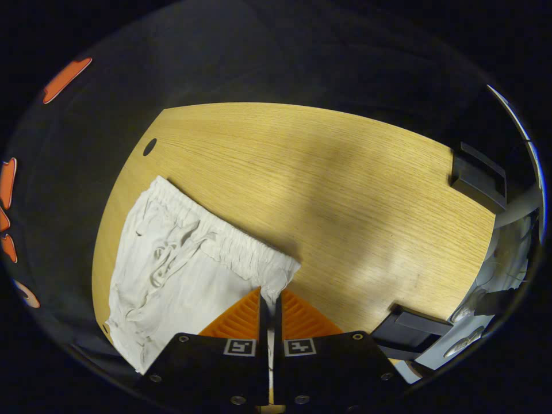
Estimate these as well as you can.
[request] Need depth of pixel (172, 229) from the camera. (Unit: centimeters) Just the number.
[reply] 21.5
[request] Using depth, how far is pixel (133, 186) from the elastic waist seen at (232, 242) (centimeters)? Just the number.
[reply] 32.1
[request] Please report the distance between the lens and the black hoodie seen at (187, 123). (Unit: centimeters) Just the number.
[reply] Not in frame
